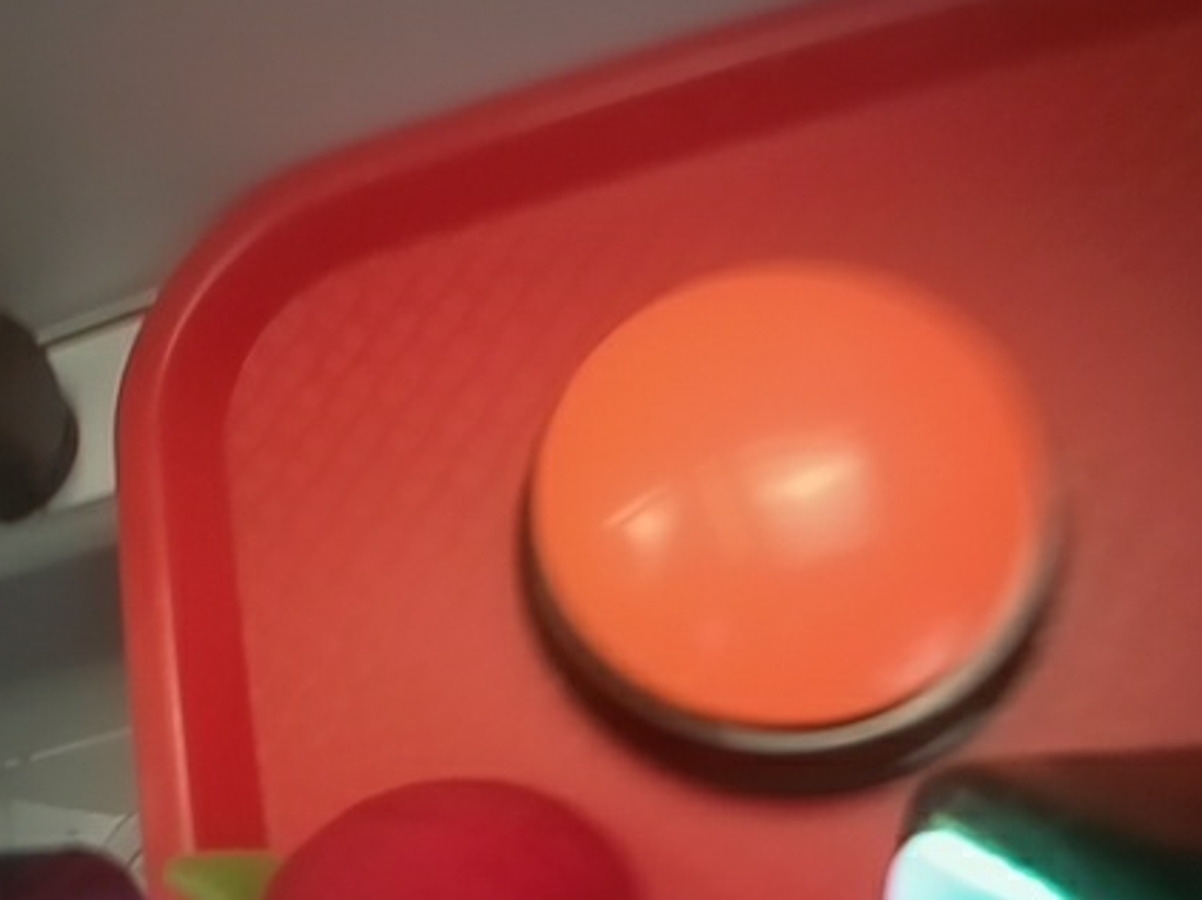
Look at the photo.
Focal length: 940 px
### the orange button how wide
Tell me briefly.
Something like 72 millimeters.

